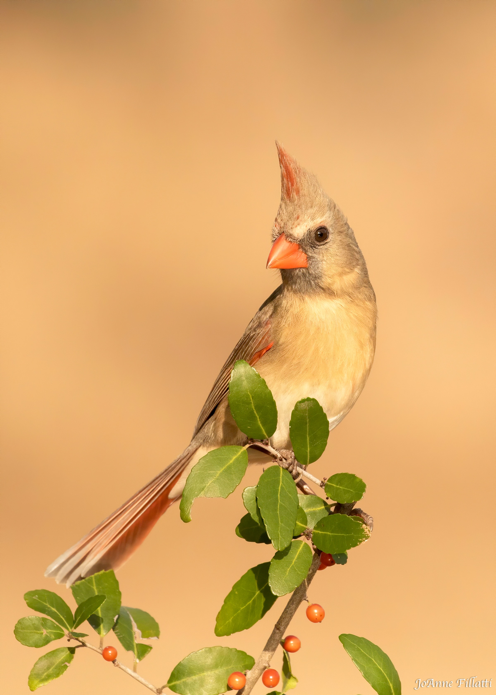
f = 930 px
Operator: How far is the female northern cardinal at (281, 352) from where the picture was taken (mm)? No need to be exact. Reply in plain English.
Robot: The camera is 388 mm from the female northern cardinal at (281, 352).
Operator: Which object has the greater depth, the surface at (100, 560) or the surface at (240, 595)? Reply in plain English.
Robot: the surface at (100, 560)
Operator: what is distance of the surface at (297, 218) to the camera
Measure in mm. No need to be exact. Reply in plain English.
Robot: It's about 378 mm away.
